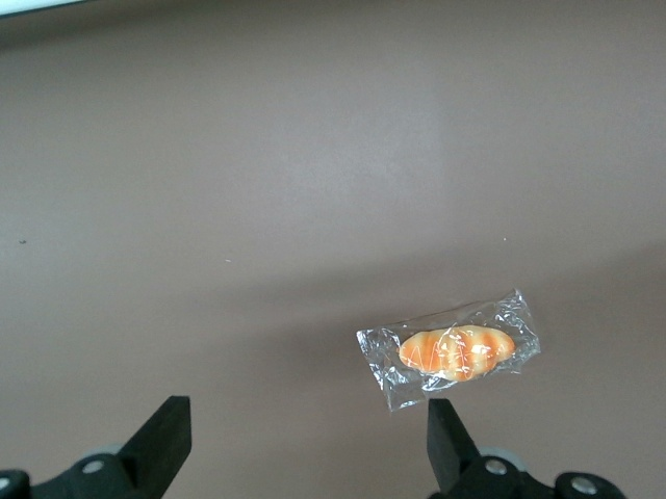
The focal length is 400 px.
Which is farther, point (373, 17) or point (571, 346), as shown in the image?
point (571, 346)

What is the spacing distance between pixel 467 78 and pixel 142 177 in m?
0.40

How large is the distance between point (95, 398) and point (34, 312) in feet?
0.44

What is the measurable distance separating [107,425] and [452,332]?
1.510 ft

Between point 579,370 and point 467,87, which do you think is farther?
point 579,370

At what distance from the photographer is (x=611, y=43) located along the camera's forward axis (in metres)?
0.45

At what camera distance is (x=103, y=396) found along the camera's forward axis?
52.4cm

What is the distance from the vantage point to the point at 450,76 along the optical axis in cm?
46.0

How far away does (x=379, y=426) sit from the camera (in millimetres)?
510

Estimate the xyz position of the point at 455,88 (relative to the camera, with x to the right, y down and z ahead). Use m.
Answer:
(0.137, -0.191, 0.461)

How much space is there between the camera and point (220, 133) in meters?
0.48

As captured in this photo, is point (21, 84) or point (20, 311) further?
point (20, 311)

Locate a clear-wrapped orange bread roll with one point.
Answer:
[457,351]

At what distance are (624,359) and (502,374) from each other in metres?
0.15

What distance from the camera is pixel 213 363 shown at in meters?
0.51

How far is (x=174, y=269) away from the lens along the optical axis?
1.642 ft

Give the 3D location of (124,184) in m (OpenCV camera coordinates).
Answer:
(-0.258, -0.087, 0.490)

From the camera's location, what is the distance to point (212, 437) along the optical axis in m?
0.52
